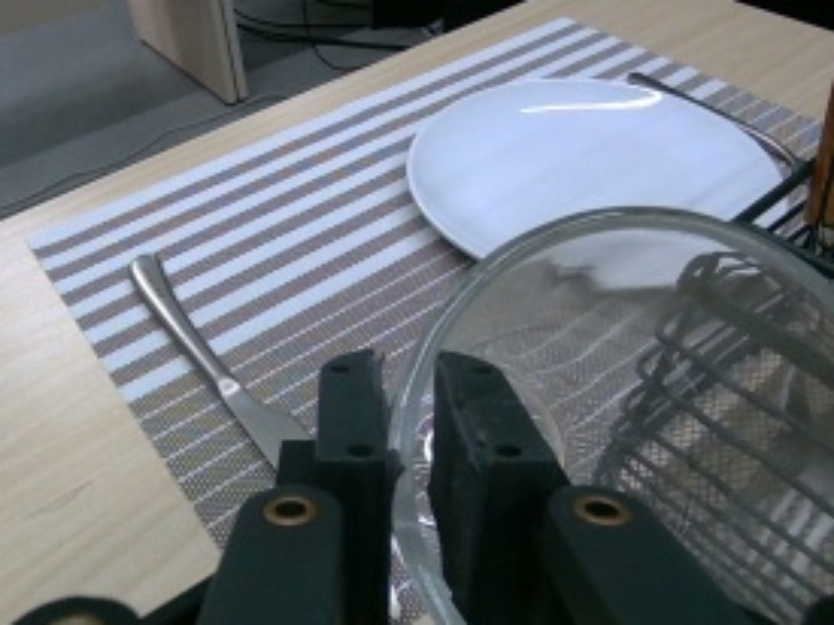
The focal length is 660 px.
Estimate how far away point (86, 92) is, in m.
1.851
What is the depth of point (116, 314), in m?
0.333
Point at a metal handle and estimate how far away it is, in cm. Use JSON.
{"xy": [147, 265], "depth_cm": 34.7}
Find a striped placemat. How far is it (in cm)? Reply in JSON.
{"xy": [313, 265], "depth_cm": 34.9}
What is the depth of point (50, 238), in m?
0.375
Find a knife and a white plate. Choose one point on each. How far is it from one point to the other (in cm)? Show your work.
Knife: at (271, 426), depth ≈ 28.0 cm
White plate: at (544, 150), depth ≈ 39.7 cm
Offset in the image plane ≈ 21.8 cm
Depth offset = 39.7 - 28.0 = 11.7 cm
Distance = √(offset in the image plane² + depth offset²) = √(21.8² + 11.7²) = 24.7 cm
